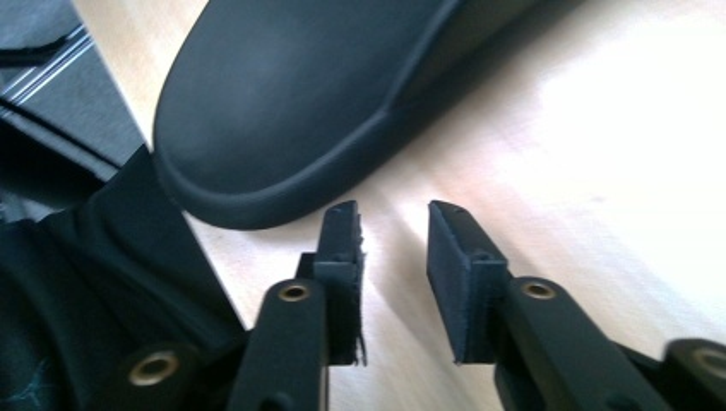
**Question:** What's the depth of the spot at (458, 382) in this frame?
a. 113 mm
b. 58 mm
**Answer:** a

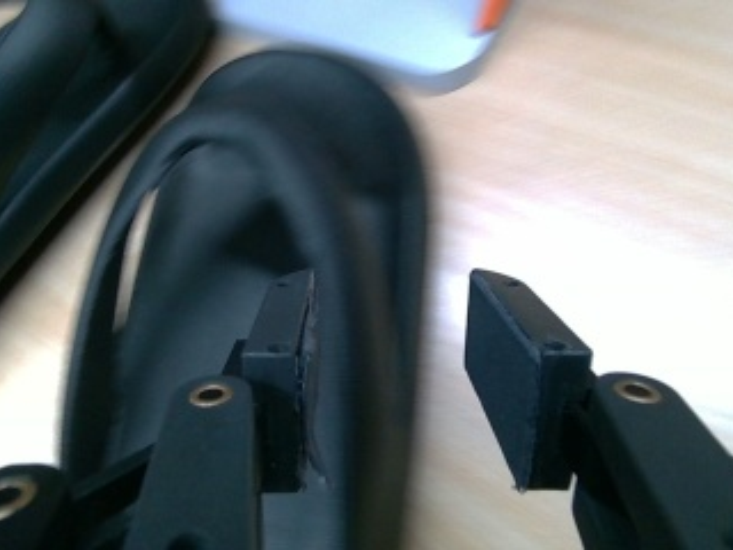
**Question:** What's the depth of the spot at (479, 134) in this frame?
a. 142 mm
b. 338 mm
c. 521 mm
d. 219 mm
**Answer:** d

